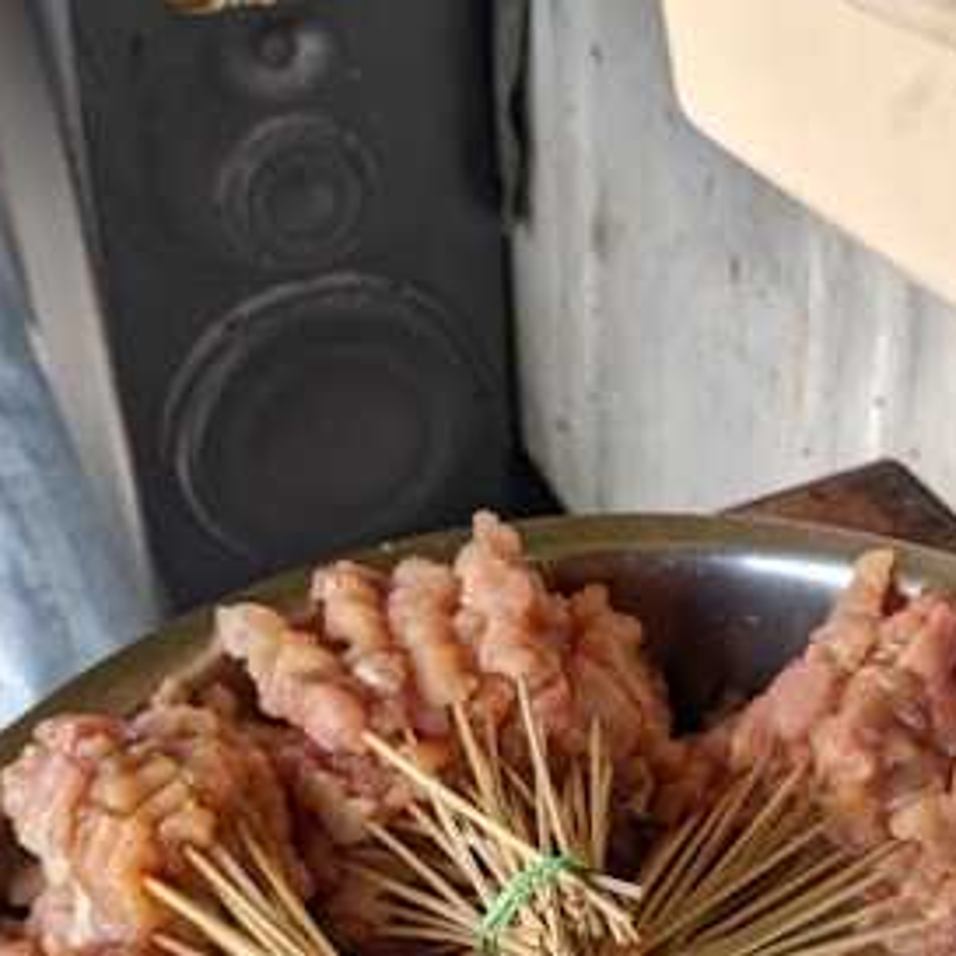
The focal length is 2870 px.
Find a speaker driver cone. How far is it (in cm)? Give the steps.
Pixel: (327, 418)
Edge pixels: (169, 467), (481, 376)
Size in pixels = √((481 − 169)² + (467 − 376)²) = 325 px
Real size ≈ 25.6 cm
Depth = focal length × real size / size in pixels = 2870 × 25.6 / 325 = 226.1 cm
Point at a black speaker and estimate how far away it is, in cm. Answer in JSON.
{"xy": [246, 145], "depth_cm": 209.1}
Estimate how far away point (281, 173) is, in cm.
211.9
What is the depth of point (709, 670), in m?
1.303
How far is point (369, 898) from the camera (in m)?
1.196
